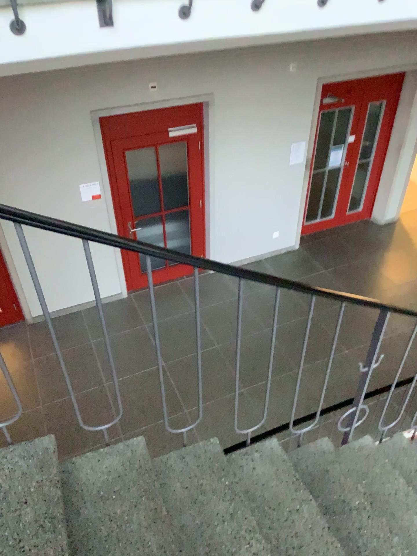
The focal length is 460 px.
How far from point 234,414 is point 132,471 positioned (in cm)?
71

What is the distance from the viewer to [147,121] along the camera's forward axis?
194 inches

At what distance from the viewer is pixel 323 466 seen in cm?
212

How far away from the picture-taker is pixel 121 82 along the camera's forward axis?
4.66 m

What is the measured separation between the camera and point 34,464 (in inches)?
56.4

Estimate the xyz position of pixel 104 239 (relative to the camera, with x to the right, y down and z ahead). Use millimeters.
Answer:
(-233, -75, 1034)

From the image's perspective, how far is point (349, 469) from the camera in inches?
86.1

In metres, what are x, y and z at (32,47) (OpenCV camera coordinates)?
(-0.57, -0.73, 1.50)

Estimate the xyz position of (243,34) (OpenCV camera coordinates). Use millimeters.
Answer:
(132, -882, 1704)

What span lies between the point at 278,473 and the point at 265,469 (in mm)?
59

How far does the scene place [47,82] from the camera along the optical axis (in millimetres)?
4348

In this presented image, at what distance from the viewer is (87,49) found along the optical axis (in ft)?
5.20

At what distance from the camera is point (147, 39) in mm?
1617

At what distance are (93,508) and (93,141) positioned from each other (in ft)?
13.4

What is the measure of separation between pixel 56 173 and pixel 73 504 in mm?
3992

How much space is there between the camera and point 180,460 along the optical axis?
5.93ft

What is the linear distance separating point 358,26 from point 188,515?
1996 millimetres

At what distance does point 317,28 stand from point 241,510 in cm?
185
